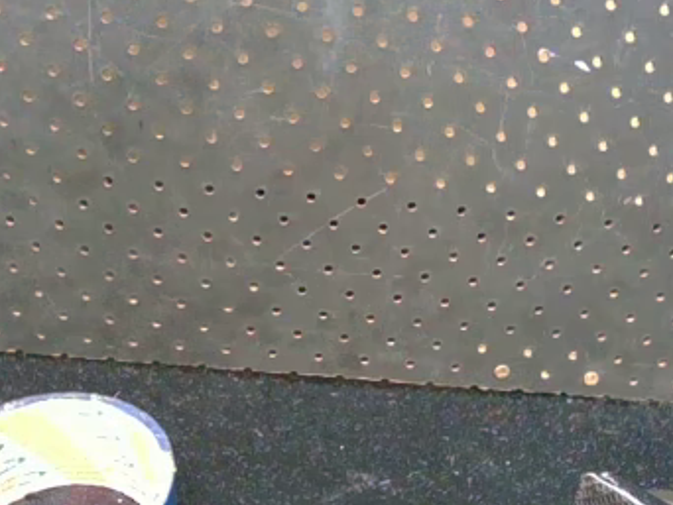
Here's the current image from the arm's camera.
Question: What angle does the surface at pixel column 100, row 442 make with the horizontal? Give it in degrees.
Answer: 86 degrees

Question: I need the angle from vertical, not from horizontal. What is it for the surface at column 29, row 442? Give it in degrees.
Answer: 3 degrees

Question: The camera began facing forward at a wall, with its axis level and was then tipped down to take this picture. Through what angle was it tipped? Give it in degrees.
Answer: 27 degrees

